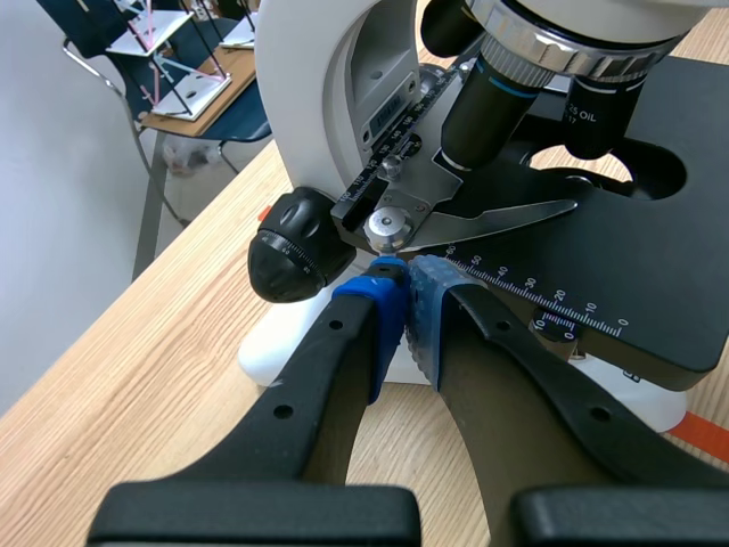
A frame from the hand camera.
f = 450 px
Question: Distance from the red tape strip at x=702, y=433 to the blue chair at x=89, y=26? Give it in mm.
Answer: ~1189 millimeters.

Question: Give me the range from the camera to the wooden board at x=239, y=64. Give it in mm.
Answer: ~1130 millimeters.

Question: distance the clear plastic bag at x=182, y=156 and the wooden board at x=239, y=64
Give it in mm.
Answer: ~673 millimeters.

